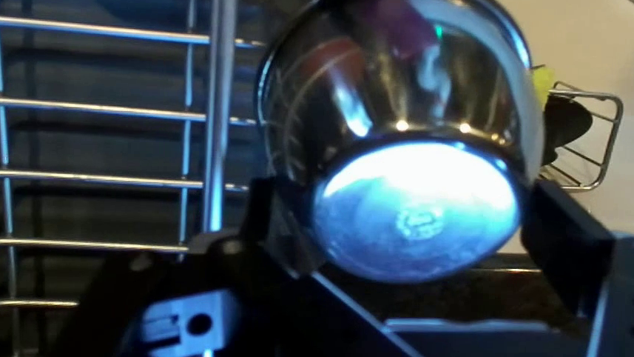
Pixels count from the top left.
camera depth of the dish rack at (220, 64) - 14.3 cm.
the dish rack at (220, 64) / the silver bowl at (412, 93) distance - 5.1 cm.
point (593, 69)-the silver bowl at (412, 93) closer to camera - The silver bowl at (412, 93).
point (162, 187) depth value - 25.2 cm.
